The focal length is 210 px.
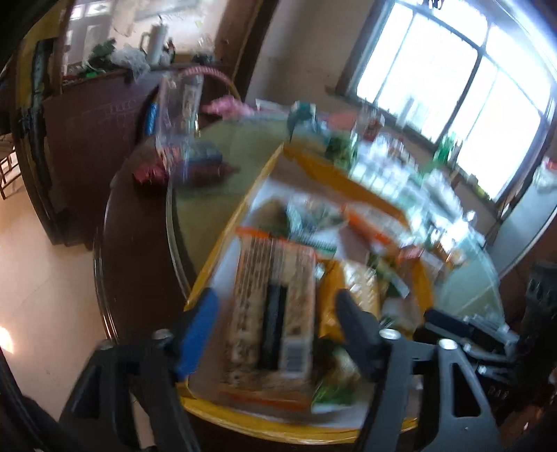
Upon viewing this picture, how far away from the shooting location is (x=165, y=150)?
0.294 meters

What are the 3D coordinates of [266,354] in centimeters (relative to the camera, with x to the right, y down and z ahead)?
(-0.6, 7.1, 11.3)

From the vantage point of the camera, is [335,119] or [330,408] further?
[335,119]

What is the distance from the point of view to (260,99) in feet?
5.472

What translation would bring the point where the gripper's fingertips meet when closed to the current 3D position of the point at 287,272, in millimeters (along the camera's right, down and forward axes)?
(8, -9, 11)

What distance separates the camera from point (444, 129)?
1147 millimetres

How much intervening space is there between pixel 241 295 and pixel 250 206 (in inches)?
4.59

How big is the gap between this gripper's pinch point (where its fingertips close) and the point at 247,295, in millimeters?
17

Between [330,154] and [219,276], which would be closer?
[219,276]

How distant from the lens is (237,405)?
102mm

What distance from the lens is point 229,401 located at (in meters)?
0.103

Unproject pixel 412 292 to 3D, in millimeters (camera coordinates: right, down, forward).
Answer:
(170, 71, 221)

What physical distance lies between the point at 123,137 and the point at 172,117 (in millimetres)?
821

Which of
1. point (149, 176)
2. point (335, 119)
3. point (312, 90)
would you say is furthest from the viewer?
point (312, 90)

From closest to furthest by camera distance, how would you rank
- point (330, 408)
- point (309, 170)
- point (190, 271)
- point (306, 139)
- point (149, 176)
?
point (330, 408) → point (190, 271) → point (149, 176) → point (309, 170) → point (306, 139)

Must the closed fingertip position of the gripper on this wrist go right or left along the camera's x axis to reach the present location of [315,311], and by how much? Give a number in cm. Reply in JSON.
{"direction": "right", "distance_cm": 2.8}

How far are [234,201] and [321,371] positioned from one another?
22.2 cm

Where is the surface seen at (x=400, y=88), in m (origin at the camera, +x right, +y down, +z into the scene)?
(1.006, -1.182, 1.218)

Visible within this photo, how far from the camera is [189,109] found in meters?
0.323

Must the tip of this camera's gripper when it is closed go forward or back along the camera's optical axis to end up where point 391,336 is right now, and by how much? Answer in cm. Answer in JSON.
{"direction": "back", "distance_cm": 5.6}

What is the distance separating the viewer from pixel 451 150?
0.664 metres

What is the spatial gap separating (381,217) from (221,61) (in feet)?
5.359

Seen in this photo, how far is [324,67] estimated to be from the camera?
4.255 feet

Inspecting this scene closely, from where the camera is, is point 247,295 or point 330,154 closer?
point 247,295

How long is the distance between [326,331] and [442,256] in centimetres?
32.4

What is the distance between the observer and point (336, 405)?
10.4cm

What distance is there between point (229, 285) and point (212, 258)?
0.118 ft
